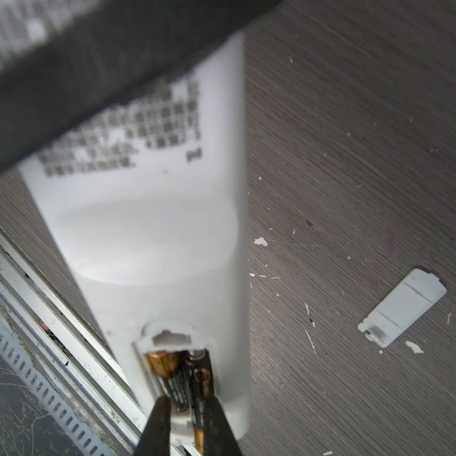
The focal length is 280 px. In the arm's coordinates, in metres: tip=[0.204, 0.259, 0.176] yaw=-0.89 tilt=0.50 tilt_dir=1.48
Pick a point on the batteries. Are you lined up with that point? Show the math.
Batteries: at (166, 365)
Where the gripper would land: (191, 400)
Gap right in the picture ≈ -0.006 m
Gap up in the picture ≈ 0.014 m
Picture right, in the arm's axes = (cos(yaw), sin(yaw)) = (cos(-0.89), sin(-0.89)) = (0.629, -0.777)
Picture up, in the arm's axes = (-sin(yaw), cos(yaw)) = (0.777, 0.629)
Move = gap right × picture right + gap up × picture up = -0.006 × (0.629, -0.777) + 0.014 × (0.777, 0.629) = (0.007, 0.013) m
Target = tip + move = (0.204, 0.259) + (0.007, 0.013) = (0.211, 0.272) m
Distance to move = √(0.007² + 0.013²) = 0.015 m
Lined up (within 0.02 m)? 0.015 < 0.02, so yes
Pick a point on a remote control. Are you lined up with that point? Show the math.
Remote control: at (166, 249)
Where the gripper would land: (191, 400)
Gap right in the picture ≈ 0.004 m
Gap up in the picture ≈ 0.054 m
Picture right, in the arm's axes = (cos(yaw), sin(yaw)) = (cos(-0.89), sin(-0.89)) = (0.629, -0.777)
Picture up, in the arm's axes = (-sin(yaw), cos(yaw)) = (0.777, 0.629)
Move = gap right × picture right + gap up × picture up = 0.004 × (0.629, -0.777) + 0.054 × (0.777, 0.629) = (0.044, 0.031) m
Target = tip + move = (0.204, 0.259) + (0.044, 0.031) = (0.248, 0.290) m
Distance to move = √(0.044² + 0.031²) = 0.054 m
Lined up (within 0.02 m)? 0.054 ≥ 0.02, so no
